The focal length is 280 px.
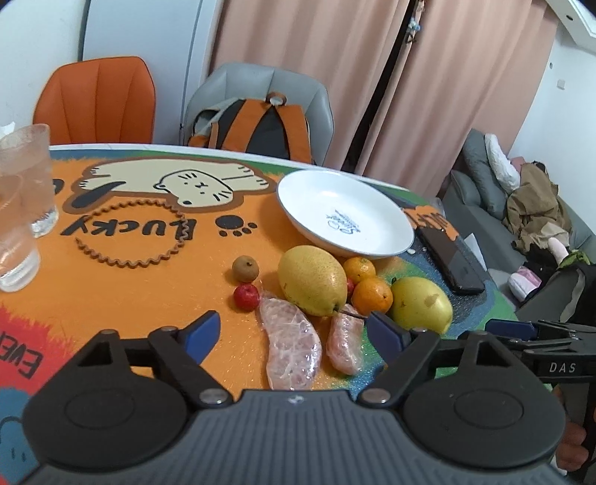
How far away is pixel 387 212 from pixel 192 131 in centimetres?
63.6

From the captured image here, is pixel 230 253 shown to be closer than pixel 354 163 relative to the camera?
Yes

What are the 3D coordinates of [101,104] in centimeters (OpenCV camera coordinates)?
(-70.5, -52.5, 72.2)

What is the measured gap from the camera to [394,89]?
4.605 feet

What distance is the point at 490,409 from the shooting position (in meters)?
0.045

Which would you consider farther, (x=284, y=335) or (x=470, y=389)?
(x=284, y=335)

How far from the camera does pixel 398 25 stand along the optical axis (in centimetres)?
112.7

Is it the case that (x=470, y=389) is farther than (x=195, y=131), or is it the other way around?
(x=195, y=131)

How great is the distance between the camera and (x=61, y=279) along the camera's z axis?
0.211 meters

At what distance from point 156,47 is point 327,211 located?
0.961 metres

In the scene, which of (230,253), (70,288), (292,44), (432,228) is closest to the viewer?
(70,288)

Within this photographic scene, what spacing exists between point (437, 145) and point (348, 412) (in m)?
2.117

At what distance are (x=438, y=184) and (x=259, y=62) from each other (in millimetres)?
1624

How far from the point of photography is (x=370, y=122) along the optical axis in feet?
5.352

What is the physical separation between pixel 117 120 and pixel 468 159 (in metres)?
2.272

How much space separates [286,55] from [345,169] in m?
0.874

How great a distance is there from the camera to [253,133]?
72.6 cm

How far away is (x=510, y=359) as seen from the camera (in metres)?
0.065

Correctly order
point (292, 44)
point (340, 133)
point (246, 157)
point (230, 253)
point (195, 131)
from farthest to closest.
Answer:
point (340, 133) → point (292, 44) → point (195, 131) → point (246, 157) → point (230, 253)

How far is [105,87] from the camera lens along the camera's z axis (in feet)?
2.298

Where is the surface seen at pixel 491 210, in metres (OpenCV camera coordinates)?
(1.473, -0.285, 1.691)

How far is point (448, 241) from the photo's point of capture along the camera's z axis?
0.463 metres

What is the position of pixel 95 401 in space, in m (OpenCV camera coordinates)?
(-0.049, 0.037, 0.047)
